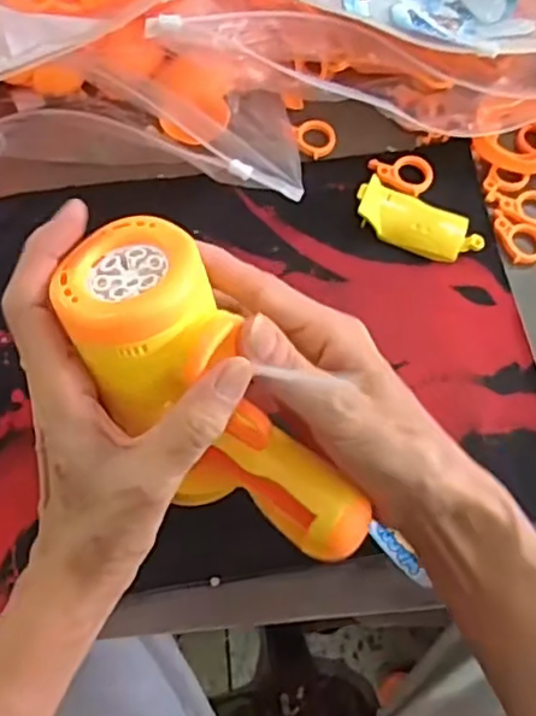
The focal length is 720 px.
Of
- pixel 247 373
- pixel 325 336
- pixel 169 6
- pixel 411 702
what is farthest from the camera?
pixel 411 702

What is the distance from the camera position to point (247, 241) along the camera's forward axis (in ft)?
1.38

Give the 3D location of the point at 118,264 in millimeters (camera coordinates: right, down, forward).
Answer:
(-58, -36, 275)

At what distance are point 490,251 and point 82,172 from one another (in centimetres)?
25.0

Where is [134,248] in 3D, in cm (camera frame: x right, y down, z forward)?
(-5.3, -4.3, 27.8)

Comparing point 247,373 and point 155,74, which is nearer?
point 247,373

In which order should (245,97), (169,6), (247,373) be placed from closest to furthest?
(247,373) < (169,6) < (245,97)

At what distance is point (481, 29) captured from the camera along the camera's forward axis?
414mm

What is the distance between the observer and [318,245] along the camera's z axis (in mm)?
423

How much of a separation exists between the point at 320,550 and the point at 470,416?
0.13 metres

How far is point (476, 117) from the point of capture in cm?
43.8

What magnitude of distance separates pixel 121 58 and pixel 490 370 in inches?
11.21

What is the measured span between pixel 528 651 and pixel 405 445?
0.10m

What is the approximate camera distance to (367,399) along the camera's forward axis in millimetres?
290

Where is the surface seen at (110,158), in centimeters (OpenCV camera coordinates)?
(-9.6, -12.1, 42.4)

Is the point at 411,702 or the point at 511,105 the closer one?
the point at 511,105

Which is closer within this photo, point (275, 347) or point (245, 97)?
point (275, 347)

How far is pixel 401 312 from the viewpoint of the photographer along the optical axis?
0.41 metres

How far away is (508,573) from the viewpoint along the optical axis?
0.30m

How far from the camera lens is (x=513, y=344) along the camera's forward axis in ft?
1.35

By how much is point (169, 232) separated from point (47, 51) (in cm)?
17.9

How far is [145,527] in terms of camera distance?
0.906 ft

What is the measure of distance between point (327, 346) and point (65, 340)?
105 millimetres
